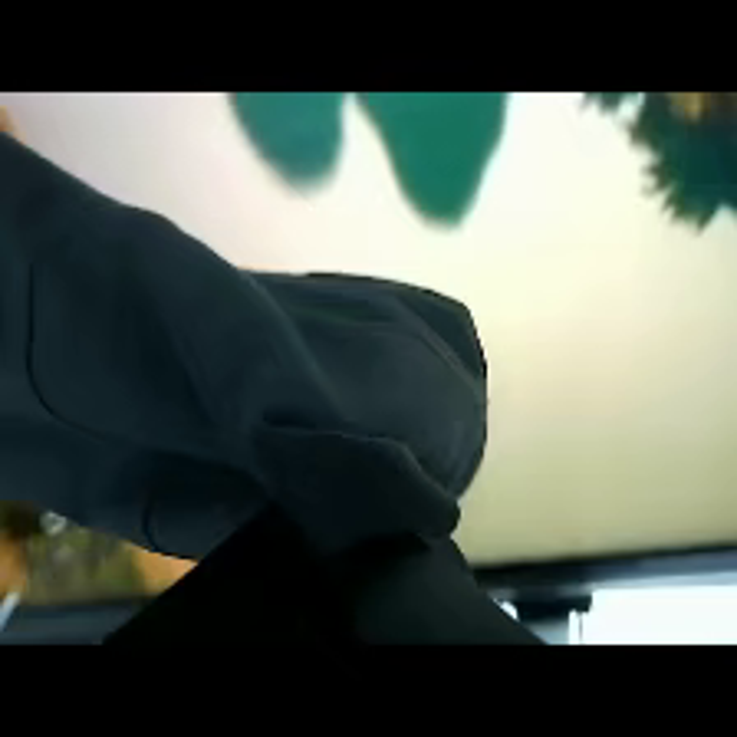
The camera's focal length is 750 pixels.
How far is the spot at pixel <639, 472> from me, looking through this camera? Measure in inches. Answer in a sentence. Along the camera's viewing axis, the spot at pixel <639, 472> is 12.6 in out.
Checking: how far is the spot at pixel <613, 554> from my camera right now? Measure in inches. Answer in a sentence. The spot at pixel <613, 554> sits 13.0 in from the camera.
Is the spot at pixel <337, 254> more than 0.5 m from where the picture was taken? No.
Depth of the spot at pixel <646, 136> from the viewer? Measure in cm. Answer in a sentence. The z-distance from the camera to the spot at pixel <646, 136> is 28.7 cm.
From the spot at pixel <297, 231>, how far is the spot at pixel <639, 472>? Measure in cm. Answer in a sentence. The Euclidean distance from the spot at pixel <297, 231> to the spot at pixel <639, 472> measures 17.9 cm.
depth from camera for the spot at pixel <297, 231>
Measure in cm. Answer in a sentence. Along the camera's viewing axis, the spot at pixel <297, 231> is 33.2 cm out.
